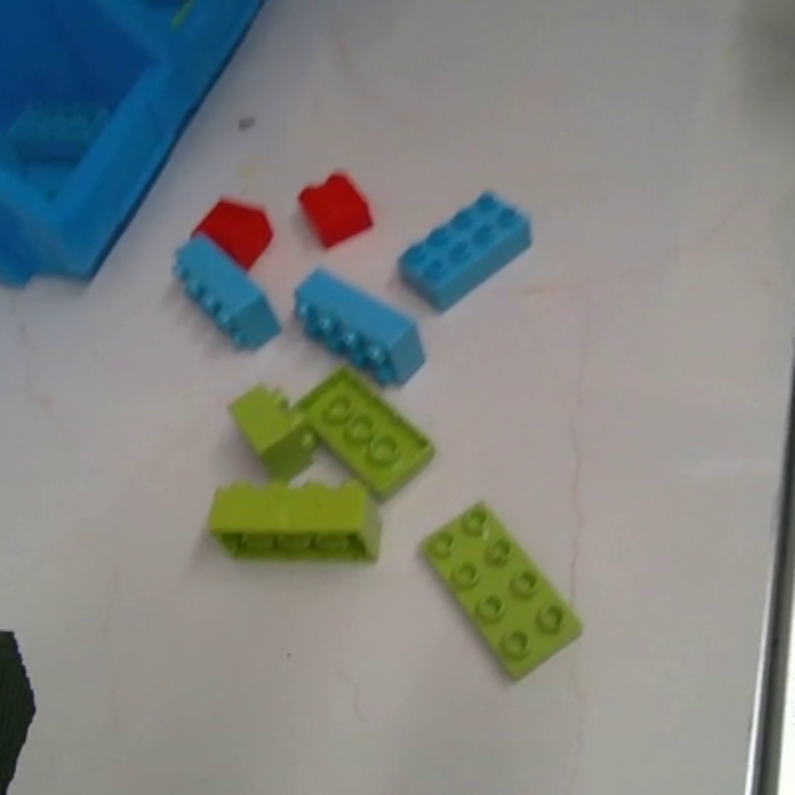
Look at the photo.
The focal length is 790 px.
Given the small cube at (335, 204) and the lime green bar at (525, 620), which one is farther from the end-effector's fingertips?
the small cube
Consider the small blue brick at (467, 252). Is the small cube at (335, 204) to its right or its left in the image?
left
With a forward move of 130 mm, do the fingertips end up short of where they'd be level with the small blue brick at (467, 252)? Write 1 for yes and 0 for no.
1
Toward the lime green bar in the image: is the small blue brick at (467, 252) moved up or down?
down
